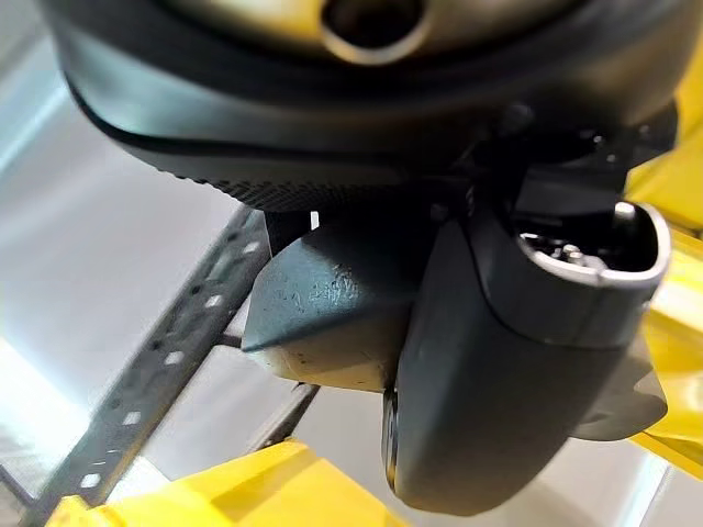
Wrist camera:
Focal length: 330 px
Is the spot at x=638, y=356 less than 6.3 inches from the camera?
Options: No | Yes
Yes
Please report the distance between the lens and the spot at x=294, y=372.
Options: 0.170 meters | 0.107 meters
0.107 meters
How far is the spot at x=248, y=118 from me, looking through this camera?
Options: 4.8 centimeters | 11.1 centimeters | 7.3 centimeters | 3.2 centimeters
4.8 centimeters
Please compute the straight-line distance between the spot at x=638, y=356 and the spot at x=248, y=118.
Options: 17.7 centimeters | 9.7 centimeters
9.7 centimeters
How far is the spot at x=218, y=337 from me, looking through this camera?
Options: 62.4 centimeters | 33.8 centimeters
33.8 centimeters
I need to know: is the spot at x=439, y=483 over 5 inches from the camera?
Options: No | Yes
No
